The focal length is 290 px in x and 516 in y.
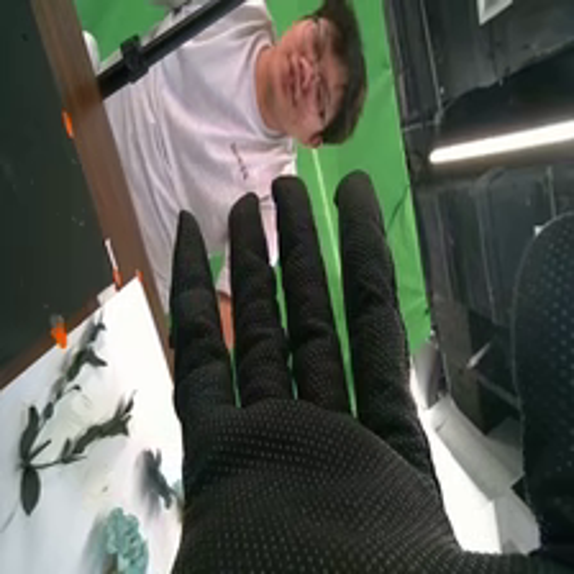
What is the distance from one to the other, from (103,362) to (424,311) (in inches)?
57.88

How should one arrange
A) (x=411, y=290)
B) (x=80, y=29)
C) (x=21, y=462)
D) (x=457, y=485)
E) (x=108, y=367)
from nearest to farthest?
(x=21, y=462) → (x=108, y=367) → (x=80, y=29) → (x=411, y=290) → (x=457, y=485)

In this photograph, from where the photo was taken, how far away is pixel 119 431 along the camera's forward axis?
27.8 centimetres

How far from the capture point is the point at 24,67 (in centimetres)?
27.2

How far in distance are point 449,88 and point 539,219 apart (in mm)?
730

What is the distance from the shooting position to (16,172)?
233 millimetres

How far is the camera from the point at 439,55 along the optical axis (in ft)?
6.577

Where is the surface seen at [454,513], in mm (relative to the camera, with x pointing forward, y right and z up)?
(2689, 1543, -1206)

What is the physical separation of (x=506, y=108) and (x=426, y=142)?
0.571 m

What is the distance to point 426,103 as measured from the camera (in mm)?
2185

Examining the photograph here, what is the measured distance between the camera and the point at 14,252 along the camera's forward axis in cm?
21.2

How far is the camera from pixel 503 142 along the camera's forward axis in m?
1.668

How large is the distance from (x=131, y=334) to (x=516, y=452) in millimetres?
3429

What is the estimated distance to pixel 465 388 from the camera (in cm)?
310.6

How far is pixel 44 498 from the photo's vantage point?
0.189 metres

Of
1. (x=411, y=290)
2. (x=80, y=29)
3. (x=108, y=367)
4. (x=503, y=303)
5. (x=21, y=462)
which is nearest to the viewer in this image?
(x=21, y=462)

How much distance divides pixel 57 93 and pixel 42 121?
5.1 centimetres

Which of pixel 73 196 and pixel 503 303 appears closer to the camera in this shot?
pixel 73 196

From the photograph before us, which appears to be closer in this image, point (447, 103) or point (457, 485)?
point (447, 103)

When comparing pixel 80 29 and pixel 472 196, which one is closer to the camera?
pixel 80 29

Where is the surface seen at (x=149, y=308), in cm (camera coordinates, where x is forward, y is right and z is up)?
(42.1, -20.5, -1.9)

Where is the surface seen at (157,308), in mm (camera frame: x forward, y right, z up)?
(450, -207, -21)

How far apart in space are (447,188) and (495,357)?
1.030 meters
